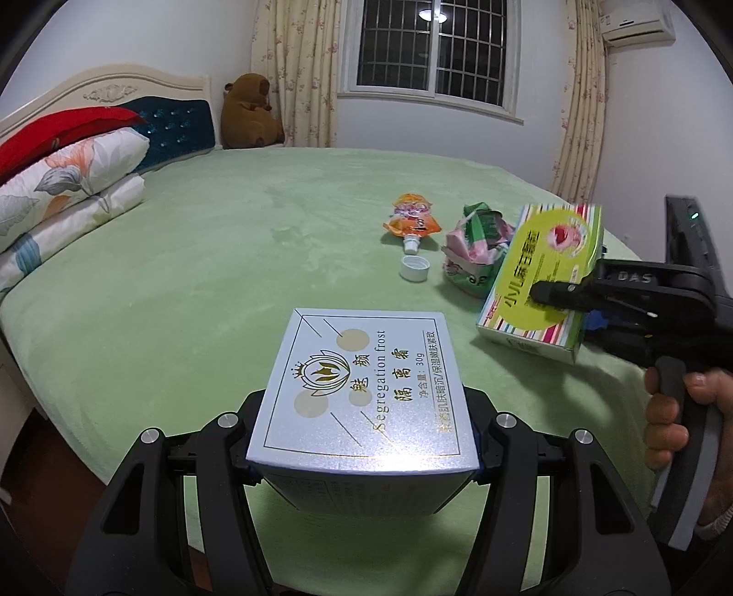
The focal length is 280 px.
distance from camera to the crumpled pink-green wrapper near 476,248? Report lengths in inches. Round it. 10 in
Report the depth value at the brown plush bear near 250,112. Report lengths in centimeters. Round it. 167 cm
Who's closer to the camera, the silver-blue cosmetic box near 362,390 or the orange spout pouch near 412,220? the silver-blue cosmetic box
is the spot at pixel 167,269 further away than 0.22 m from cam yes
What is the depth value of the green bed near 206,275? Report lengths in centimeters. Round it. 30 cm
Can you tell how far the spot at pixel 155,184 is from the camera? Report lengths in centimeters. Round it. 84 cm
